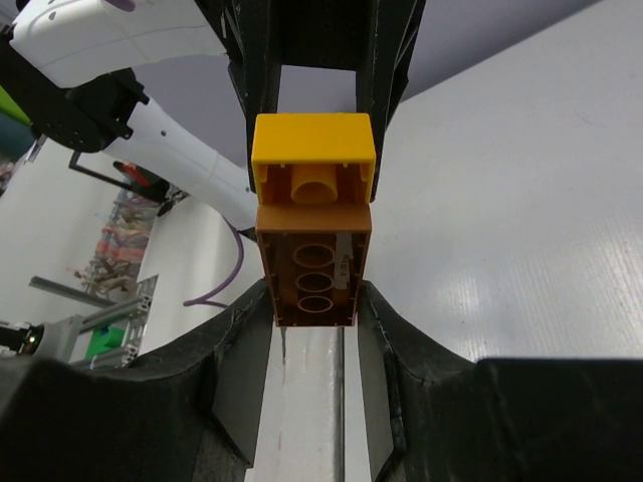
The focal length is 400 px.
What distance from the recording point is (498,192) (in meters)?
0.505

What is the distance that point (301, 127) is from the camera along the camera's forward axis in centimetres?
10.9

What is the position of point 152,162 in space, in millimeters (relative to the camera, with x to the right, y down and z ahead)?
(-197, -85, 437)

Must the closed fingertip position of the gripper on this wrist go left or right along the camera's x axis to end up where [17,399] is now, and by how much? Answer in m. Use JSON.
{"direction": "left", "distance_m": 0.021}

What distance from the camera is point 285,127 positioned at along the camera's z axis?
0.108 meters

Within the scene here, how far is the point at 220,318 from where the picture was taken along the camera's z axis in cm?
10.3

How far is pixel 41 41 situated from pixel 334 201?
1.069 ft

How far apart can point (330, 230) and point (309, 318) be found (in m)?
0.057

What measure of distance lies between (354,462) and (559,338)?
0.868 feet

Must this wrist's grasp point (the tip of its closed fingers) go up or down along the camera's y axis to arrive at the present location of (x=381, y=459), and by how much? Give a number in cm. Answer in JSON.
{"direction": "down", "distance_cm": 2.6}

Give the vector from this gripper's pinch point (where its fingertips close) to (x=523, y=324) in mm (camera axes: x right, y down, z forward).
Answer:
(211, 73, 266)

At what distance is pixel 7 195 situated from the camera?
78.40 inches

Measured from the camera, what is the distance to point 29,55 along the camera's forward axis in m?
0.313

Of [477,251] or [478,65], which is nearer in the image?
[477,251]

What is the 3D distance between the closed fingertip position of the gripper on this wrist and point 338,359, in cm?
40.7

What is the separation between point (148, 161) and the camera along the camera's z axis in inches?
17.09

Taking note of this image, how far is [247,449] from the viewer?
0.101m

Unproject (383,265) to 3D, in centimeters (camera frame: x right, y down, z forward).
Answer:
(7.6, 3.8, 55.9)

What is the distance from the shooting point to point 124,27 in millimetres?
282

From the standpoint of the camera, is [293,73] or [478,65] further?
[293,73]

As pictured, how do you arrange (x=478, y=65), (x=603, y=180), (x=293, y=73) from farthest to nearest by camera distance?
(x=293, y=73) → (x=478, y=65) → (x=603, y=180)

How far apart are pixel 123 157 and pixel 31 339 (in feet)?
2.813

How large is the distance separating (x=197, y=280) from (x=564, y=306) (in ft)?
2.193

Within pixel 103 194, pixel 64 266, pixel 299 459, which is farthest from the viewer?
pixel 103 194

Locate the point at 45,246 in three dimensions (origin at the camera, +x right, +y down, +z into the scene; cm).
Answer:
(-147.6, 4.0, 203.0)

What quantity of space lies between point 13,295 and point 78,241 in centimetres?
39.9

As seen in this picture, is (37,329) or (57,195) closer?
(37,329)
